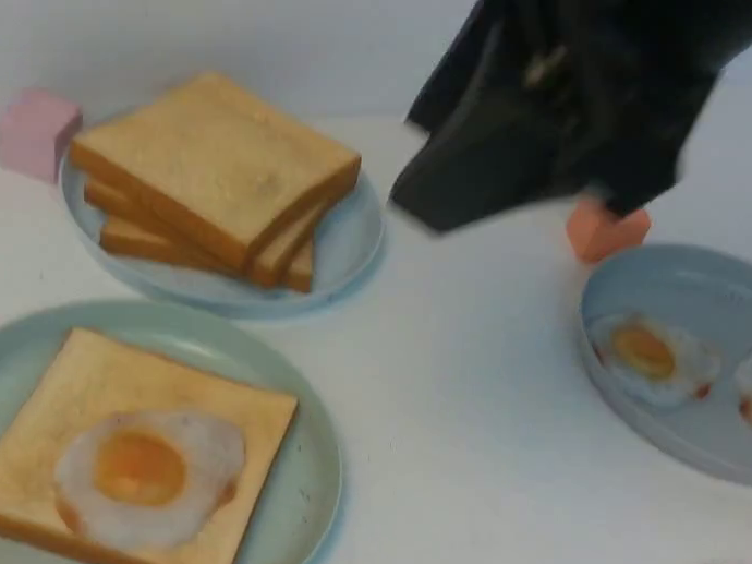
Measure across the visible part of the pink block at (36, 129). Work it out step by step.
Actual size ≈ 4.9 cm
Opposite edges: (19, 172), (52, 94)
Size in the image = √((52 − 19)² + (172 − 94)²) = 85 px
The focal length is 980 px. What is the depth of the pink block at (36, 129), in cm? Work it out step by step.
Distance from the camera = focal length × actual size / size in the image = 980 × 4.9 / 85 = 56.5 cm
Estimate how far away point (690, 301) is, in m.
0.628
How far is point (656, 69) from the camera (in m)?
0.271
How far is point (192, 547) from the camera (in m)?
0.409
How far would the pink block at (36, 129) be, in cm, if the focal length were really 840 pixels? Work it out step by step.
Distance from the camera = focal length × actual size / size in the image = 840 × 4.9 / 85 = 48.4 cm
